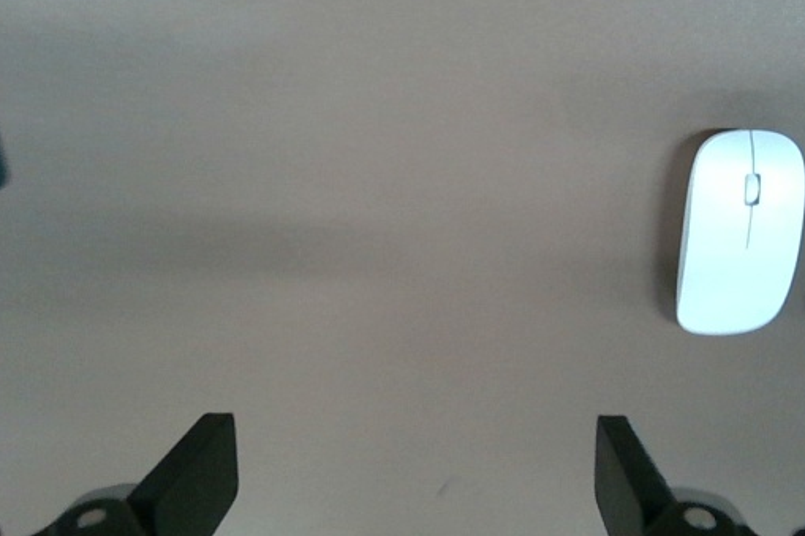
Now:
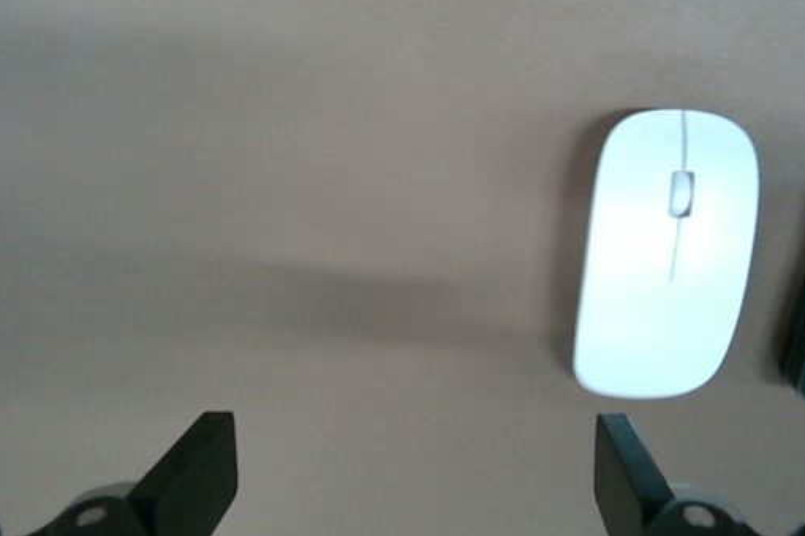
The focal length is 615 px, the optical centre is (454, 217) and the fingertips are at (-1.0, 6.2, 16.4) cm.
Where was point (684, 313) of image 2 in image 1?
[755, 272]
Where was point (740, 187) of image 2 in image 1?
[793, 182]
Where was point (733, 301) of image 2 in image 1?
[790, 261]
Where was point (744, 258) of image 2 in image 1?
[797, 232]
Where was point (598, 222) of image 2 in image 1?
[693, 212]
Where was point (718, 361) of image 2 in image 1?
[779, 306]
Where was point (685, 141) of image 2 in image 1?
[753, 152]
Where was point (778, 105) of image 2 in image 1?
out of view
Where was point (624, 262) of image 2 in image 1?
[713, 239]
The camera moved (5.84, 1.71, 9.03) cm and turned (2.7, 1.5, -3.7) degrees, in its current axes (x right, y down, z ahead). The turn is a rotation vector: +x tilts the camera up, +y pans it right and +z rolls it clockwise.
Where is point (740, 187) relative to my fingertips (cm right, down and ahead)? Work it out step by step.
Match in image 1: (793, 182)
Lens distortion: small
Corrected for the turn = (793, 182) rotated by (-2.7, -1.5, 3.7) degrees = (773, 232)
Parallax in y = 232 - 187 = 45 px
Pixels from centre = 232 - 217 = 15 px
Depth = (focal length * move down - pixels from centre * move ahead) / parallax = (615 * 1.71 - 15 * 9.03) / 45 = (1051.65 - 135.45) / 45 = 916.2 / 45 = 20.4 cm
Right of the camera = (x - centre x) * depth / focal length = (740 - 454) * 20.4 / 615 = 9.5 cm
Down from the camera = (y - centre y) * depth / focal length = (187 - 217) * 20.4 / 615 = -1.0 cm
Offset = (right, down, depth) - fingertips = (9.5, -1.0, 20.4) - (-1.0, 6.2, 16.4) = (10.5, -7.2, 4.0) cm
Between the fingers? no
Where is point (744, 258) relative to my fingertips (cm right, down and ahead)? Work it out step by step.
Match in image 1: (797, 232)
Lens distortion: small, but there's too little parallax to triangulate reliably
Depth ~ 20.6 cm
Right of the camera = (x - centre x) * depth / focal length = (744 - 454) * 20.6 / 615 = 9.7 cm
Down from the camera = (y - centre y) * depth / focal length = (258 - 217) * 20.6 / 615 = 1.4 cm
Offset = (right, down, depth) - fingertips = (9.7, 1.4, 20.6) - (-1.0, 6.2, 16.4) = (10.7, -4.8, 4.2) cm
Between the fingers? no
